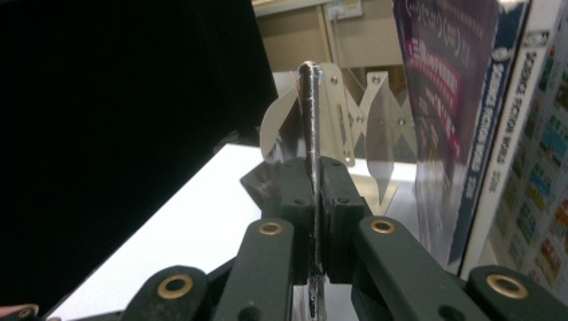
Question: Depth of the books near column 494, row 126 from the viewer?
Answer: 110 mm.

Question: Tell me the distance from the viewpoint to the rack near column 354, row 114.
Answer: 372 mm.

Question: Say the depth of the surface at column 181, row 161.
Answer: 1460 mm.

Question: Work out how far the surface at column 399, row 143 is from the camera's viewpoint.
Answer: 378 mm.

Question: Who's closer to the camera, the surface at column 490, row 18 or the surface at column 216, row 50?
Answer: The surface at column 490, row 18.

